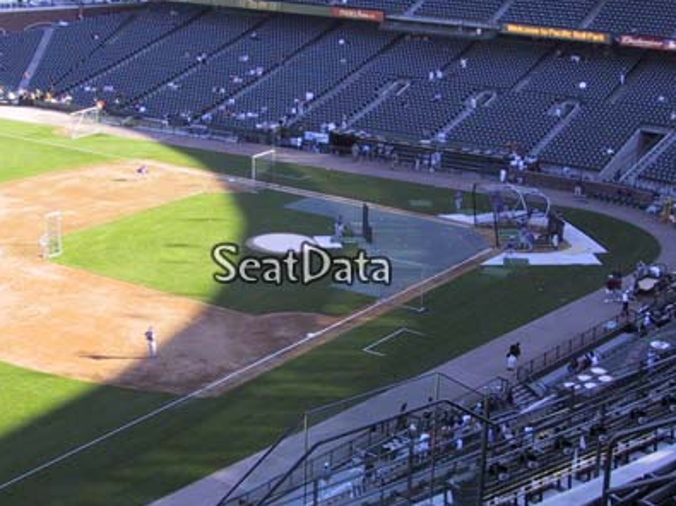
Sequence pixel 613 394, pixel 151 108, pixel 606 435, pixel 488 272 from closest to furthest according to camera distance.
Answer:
pixel 606 435
pixel 613 394
pixel 488 272
pixel 151 108

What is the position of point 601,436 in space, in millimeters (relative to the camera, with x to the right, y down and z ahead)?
(4790, 3347, 22970)

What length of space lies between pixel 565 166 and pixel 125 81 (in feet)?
99.2

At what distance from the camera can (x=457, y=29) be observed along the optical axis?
2898 inches

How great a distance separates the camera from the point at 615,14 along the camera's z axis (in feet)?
227

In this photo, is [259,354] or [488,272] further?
[488,272]

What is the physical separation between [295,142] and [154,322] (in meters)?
29.2

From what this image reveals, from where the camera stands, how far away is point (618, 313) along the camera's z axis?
4241cm

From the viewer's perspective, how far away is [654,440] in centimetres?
2240

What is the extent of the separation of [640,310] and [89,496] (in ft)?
68.8

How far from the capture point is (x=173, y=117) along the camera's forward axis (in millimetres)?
73623

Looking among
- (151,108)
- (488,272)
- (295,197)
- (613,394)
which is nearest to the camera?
(613,394)

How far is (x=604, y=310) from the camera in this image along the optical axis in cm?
4309

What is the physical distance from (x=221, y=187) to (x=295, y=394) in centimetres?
2537

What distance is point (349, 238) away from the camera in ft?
169

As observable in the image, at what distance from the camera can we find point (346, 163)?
215 ft

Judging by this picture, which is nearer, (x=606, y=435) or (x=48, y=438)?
(x=606, y=435)

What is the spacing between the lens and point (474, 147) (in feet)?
212

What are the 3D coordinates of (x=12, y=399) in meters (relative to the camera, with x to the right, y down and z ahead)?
(-9.01, 4.05, 34.47)

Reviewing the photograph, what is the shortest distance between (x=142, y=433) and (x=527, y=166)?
34.5 meters

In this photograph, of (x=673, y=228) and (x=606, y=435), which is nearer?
(x=606, y=435)

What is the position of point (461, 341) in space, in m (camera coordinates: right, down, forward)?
(3.94, 2.82, 40.30)

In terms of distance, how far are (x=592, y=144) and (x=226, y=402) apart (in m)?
33.2
